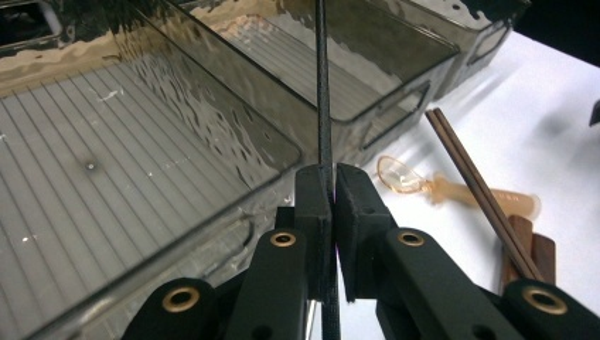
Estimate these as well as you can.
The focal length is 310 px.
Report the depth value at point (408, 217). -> About 9.0 inches
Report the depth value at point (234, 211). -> About 5.1 inches
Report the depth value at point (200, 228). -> About 4.7 inches
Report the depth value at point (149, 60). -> About 9.7 inches
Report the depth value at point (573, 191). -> About 10.6 inches
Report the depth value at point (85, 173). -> About 8.4 inches
